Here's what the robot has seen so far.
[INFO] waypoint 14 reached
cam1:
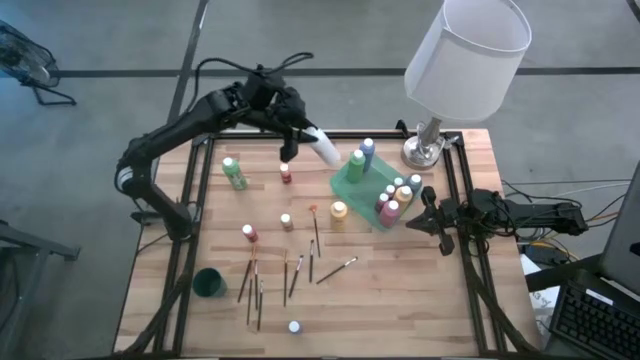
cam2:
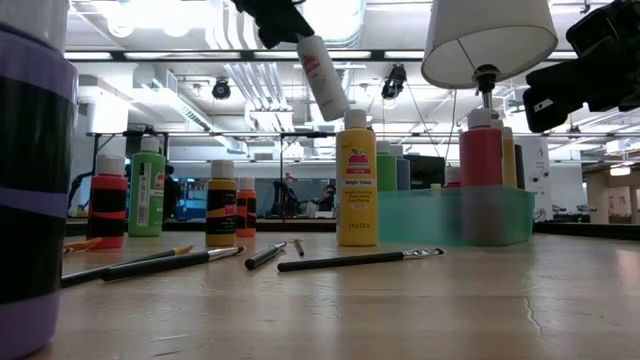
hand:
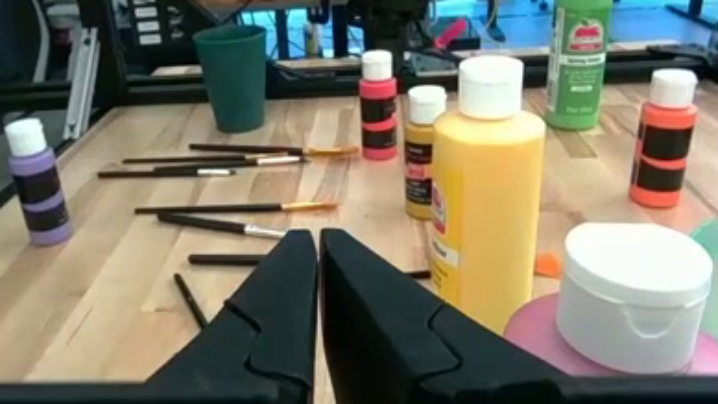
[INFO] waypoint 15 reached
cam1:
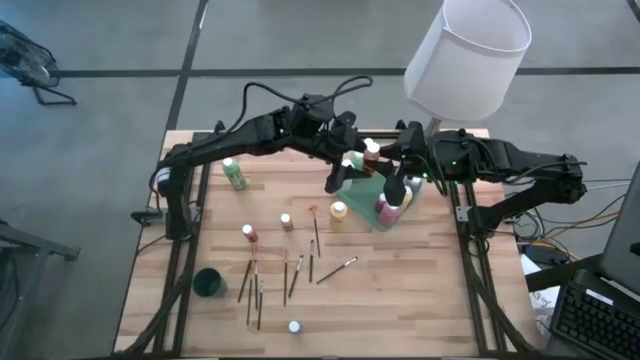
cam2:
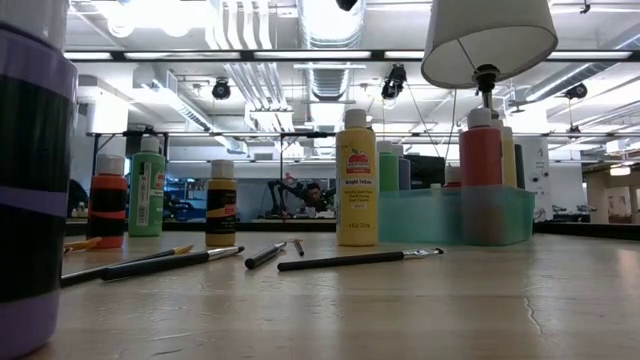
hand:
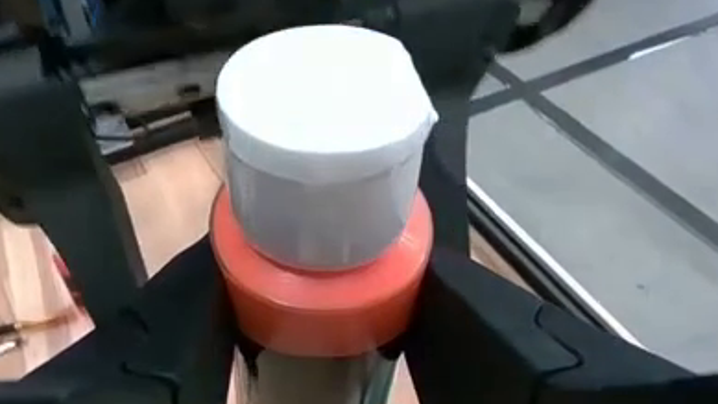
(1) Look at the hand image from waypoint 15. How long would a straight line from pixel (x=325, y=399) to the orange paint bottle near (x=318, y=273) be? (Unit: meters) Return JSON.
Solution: {"result_m": 0.024}
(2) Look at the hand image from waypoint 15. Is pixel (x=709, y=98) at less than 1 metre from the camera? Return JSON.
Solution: {"result": false}
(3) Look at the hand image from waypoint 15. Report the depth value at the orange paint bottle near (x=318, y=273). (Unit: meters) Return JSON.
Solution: {"result_m": 0.079}
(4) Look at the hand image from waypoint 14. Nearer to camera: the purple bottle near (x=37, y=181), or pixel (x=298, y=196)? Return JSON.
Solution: {"result": "purple bottle near (x=37, y=181)"}
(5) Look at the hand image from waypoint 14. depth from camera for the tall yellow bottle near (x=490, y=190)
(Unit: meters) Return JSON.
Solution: {"result_m": 0.276}
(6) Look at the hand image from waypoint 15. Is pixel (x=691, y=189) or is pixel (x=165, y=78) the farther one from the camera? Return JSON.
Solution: {"result": "pixel (x=691, y=189)"}
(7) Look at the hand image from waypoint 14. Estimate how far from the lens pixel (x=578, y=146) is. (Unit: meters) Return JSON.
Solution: {"result_m": 0.590}
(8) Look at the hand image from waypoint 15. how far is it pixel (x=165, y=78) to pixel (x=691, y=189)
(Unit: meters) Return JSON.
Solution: {"result_m": 2.082}
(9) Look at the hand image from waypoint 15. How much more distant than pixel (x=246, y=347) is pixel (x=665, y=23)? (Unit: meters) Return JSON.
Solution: {"result_m": 2.549}
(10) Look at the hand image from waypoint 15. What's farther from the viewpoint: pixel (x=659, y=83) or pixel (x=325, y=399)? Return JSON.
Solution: {"result": "pixel (x=659, y=83)"}
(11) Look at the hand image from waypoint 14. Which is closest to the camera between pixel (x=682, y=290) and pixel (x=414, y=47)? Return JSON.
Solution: {"result": "pixel (x=682, y=290)"}
